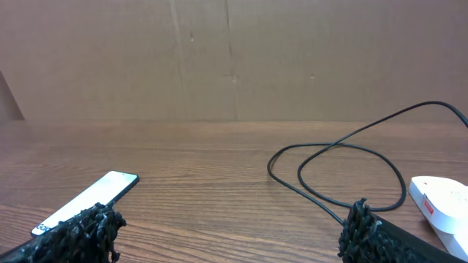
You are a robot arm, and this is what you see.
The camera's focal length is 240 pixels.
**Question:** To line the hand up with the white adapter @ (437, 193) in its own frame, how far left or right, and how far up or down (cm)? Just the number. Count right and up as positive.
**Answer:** [25.3, -12.0]

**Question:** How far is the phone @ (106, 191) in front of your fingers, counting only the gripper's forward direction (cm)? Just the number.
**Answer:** 25.9

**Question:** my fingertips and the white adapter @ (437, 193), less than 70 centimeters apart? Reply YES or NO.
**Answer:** YES

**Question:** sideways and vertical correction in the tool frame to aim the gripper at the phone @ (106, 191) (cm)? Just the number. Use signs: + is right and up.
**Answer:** [-22.2, -19.8]

